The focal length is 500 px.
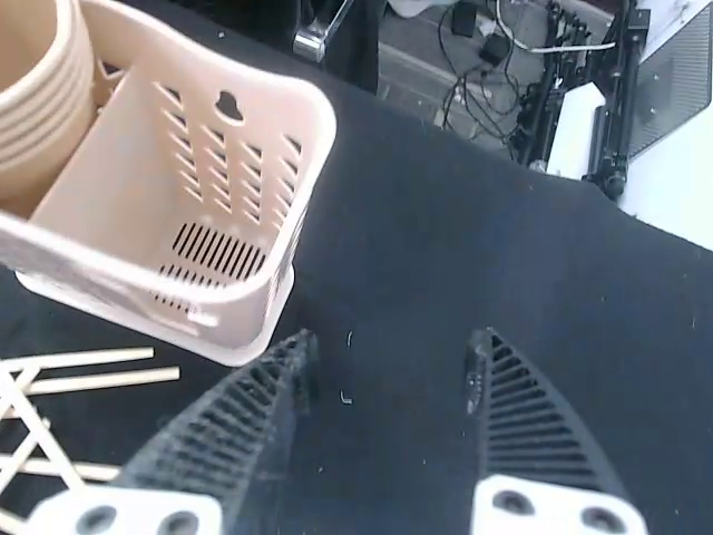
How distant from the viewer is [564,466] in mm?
84

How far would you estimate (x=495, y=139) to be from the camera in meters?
0.882

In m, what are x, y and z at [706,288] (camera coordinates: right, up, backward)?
(0.261, -0.020, -0.370)

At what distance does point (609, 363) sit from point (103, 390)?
312mm

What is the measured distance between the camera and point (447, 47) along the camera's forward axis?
0.913 metres

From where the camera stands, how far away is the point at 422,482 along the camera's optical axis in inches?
11.46

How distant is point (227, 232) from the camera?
1.019ft

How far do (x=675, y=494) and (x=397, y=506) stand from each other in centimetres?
18.5

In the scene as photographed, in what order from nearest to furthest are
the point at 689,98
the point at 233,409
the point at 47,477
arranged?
1. the point at 233,409
2. the point at 47,477
3. the point at 689,98

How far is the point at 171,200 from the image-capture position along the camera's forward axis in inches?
11.86

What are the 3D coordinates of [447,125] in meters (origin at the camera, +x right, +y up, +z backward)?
(0.168, 0.234, -0.873)

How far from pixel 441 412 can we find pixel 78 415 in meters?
0.201

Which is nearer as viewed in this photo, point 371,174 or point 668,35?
point 371,174

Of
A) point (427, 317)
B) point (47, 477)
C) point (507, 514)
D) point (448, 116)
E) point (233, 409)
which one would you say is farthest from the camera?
point (448, 116)

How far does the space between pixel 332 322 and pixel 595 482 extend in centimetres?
23.2

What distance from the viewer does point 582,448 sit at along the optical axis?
86 mm

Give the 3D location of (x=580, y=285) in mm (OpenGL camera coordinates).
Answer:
(159, -17, -350)

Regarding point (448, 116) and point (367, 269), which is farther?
point (448, 116)

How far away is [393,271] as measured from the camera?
324mm

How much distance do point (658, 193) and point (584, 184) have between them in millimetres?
414

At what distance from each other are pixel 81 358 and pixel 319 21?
34.1 centimetres

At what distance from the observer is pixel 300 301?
30.7 cm
